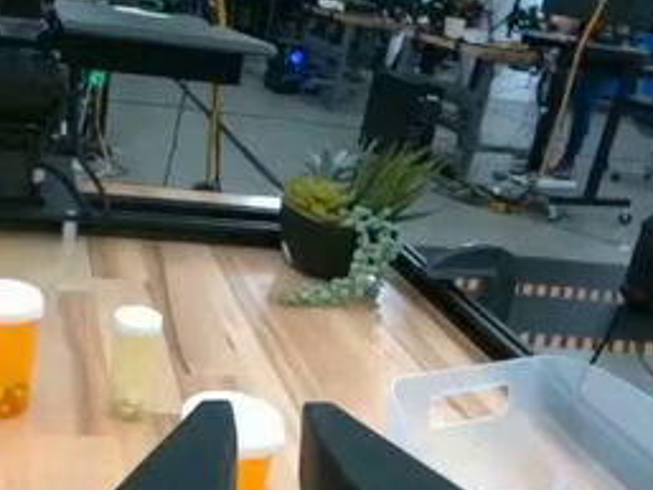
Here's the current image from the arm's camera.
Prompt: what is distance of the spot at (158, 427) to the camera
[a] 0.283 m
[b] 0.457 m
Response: b

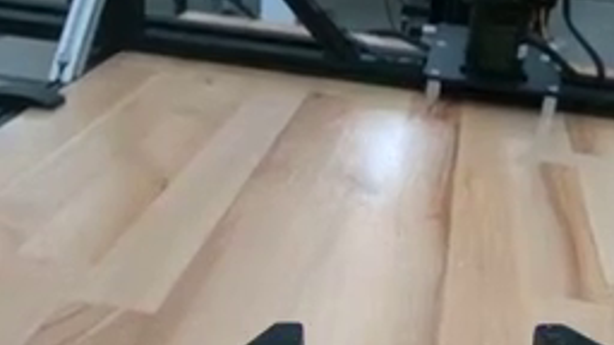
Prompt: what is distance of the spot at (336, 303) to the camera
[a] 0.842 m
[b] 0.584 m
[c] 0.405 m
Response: c

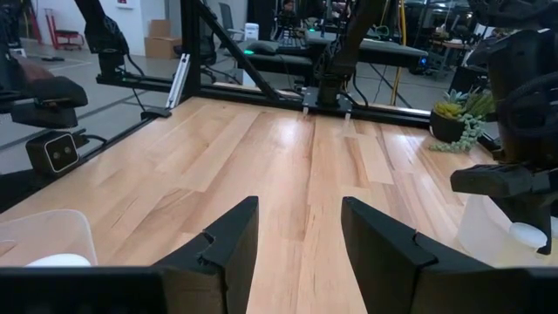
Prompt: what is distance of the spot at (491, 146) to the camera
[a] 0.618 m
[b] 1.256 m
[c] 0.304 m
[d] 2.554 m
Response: a

